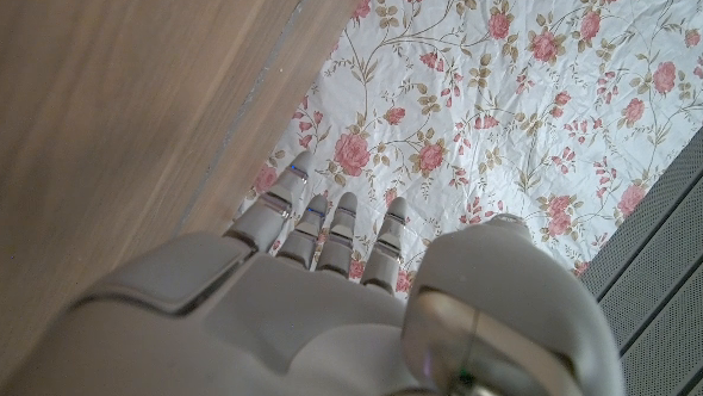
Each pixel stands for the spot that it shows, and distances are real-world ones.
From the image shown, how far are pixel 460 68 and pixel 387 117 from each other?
0.598 feet

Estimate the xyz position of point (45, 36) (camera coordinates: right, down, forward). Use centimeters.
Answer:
(-11.2, -5.5, 10.2)

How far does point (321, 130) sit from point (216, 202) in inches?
10.17

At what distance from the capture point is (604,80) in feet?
1.98

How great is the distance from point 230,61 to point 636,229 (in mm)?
1745

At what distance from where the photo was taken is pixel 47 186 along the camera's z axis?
13.5 centimetres

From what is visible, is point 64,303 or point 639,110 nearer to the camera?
point 64,303

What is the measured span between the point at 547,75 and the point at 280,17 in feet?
1.99

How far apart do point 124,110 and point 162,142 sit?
0.05 m

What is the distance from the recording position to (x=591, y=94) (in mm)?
608

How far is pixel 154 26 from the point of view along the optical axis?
5.57 inches

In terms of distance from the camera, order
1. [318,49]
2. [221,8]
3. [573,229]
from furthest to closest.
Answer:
[573,229] > [318,49] > [221,8]

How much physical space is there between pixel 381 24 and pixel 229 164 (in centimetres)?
40.5

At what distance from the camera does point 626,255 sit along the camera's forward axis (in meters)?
1.23

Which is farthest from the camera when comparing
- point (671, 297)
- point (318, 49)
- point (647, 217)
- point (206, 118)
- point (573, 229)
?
point (647, 217)

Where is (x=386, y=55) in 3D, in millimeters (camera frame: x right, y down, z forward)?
(73, -270, 559)

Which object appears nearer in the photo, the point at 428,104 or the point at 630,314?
the point at 428,104

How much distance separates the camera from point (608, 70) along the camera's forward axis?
601 millimetres

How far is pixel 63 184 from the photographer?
14.3 centimetres

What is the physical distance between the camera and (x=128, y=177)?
187 millimetres

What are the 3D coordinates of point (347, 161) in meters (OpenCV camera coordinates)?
(-0.009, -0.072, 0.585)

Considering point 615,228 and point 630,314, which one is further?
point 630,314

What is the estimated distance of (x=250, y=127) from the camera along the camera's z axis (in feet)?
1.17
